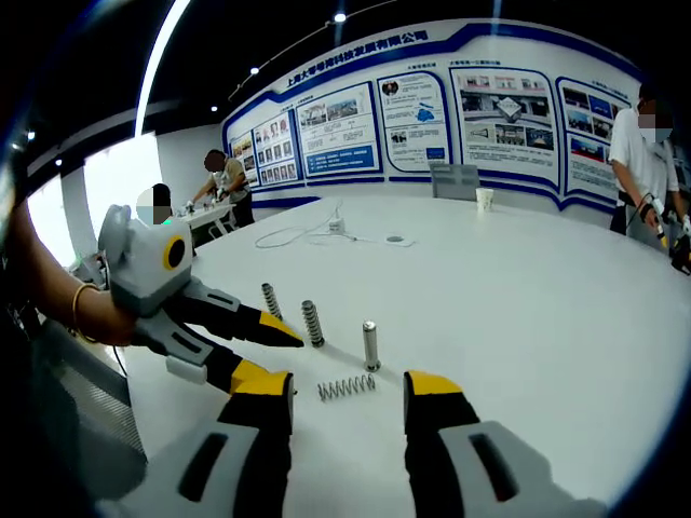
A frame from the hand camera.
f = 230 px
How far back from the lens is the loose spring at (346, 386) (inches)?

approximately 7.5 in

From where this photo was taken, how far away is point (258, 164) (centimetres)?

approximately 344.3 cm

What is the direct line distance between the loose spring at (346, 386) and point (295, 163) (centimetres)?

approximately 329.2 cm

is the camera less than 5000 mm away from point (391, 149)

yep

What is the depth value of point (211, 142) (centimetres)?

approximately 361.5 cm

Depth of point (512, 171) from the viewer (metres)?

approximately 1.483 m

